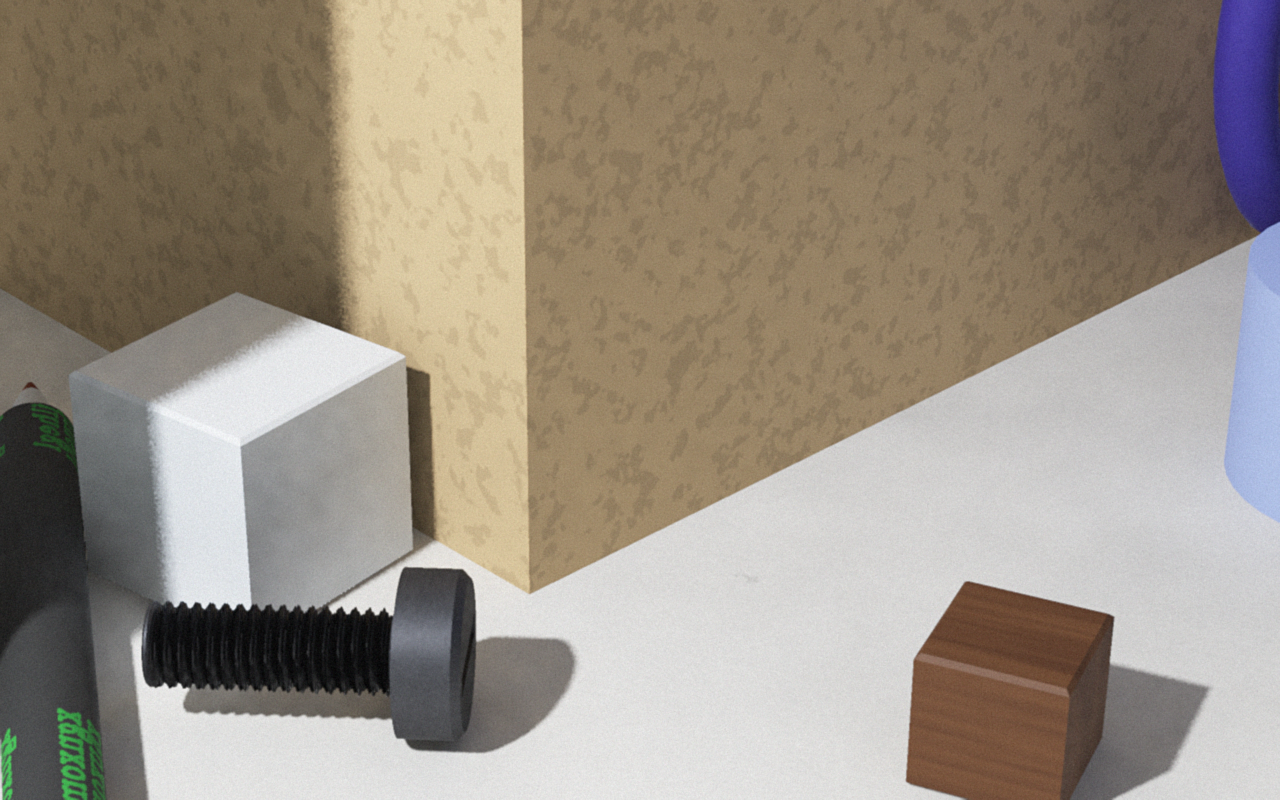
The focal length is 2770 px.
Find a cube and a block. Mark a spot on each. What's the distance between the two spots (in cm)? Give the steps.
Cube: pixel (1008, 696), depth ≈ 34.8 cm
Block: pixel (243, 459), depth ≈ 37.4 cm
Offset in the image plane ≈ 10.4 cm
Depth offset = 37.4 − 34.8 = 2.6 cm
Total distance = √(offset in the image plane² + depth offset²) = √(10.4² + 2.6²) = 10.7 cm
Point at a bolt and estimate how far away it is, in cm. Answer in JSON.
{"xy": [333, 650], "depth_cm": 36.2}
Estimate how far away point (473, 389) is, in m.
0.395
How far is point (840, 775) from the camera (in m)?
0.363
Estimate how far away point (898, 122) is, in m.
0.424
